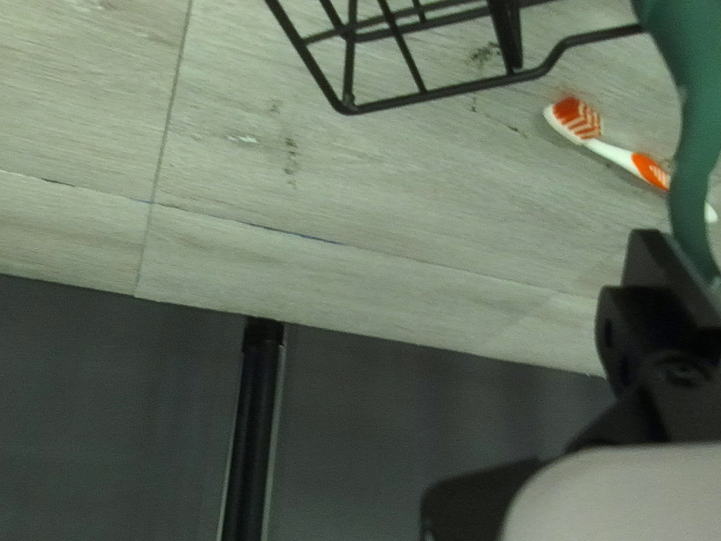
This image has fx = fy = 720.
I need to know which is nearer the camera, the spot at pixel x=689, y=344 or the white-and-orange toothbrush at x=612, y=152.

The spot at pixel x=689, y=344.

How far is it from the spot at pixel x=321, y=292 over to the spot at pixel x=98, y=332?

23.6 cm.

What distance is the spot at pixel x=165, y=140 from the camera at?

41.1 cm.

Not the pixel distance, the real one: how far is the white-and-orange toothbrush at x=612, y=152 from the spot at pixel x=689, y=344?

28.7 cm.

Tell me which of the spot at pixel x=90, y=540 and the spot at pixel x=556, y=89 is more distant from the lens.

The spot at pixel x=90, y=540.

Answer this for the image: the spot at pixel x=8, y=247 closer to the camera than the spot at pixel x=98, y=332?

Yep.

Say the depth of the spot at pixel x=321, y=292.

57.7 cm.

